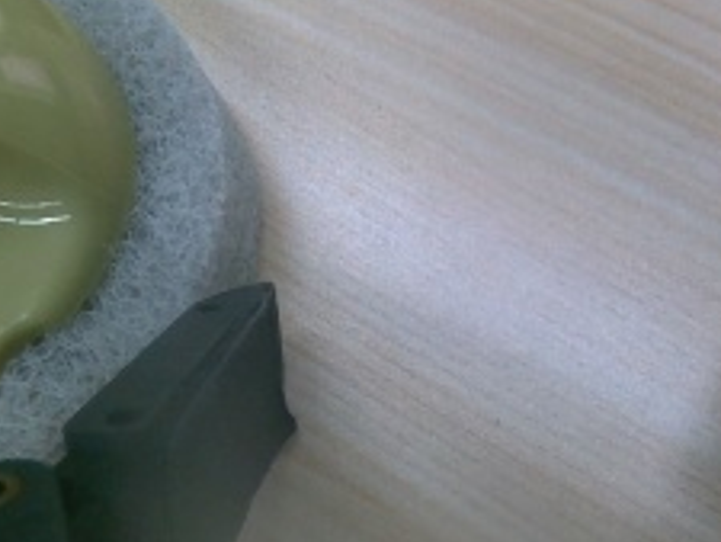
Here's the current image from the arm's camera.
[INFO] farther one between the point at (x=165, y=521) and the point at (x=549, y=190): the point at (x=549, y=190)
[INFO] lens-to-point at (x=293, y=235) distance: 12 cm
[INFO] lens-to-scrubber at (x=190, y=136) distance: 10 cm
[INFO] less depth (the point at (x=56, y=149) vs the point at (x=434, y=56)): the point at (x=56, y=149)
[INFO] depth at the point at (x=661, y=194): 11 cm
